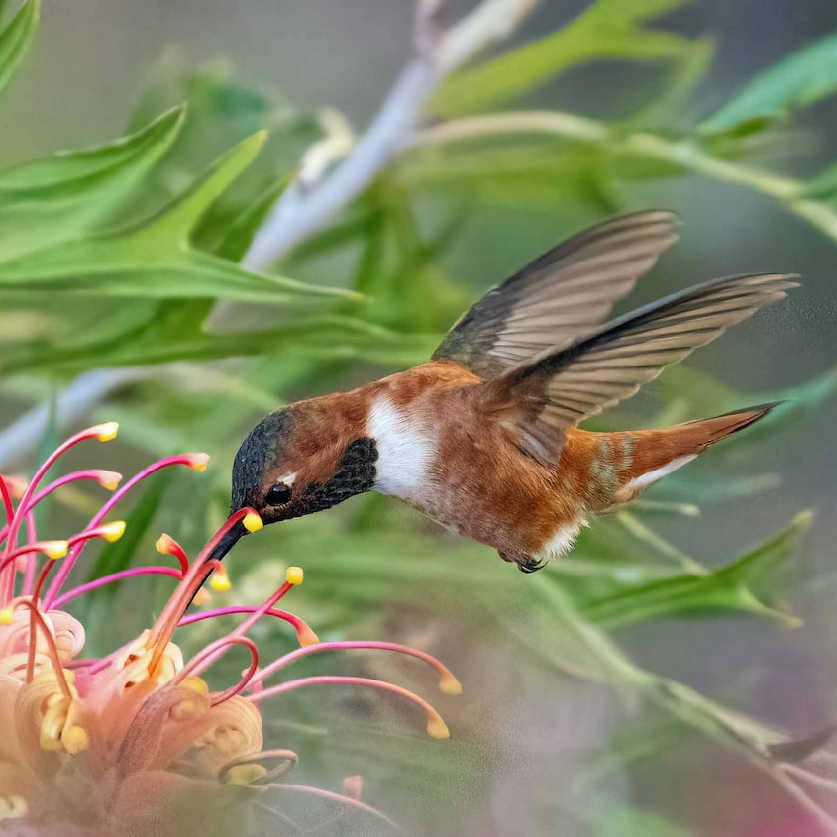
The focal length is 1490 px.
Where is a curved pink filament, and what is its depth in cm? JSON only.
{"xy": [355, 647], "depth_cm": 21.0}
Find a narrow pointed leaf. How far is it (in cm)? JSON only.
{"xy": [224, 346], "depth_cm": 22.2}
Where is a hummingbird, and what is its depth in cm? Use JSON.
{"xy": [514, 405], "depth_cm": 18.6}
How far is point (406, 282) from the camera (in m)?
0.219
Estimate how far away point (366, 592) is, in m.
0.219
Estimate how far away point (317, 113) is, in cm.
22.2
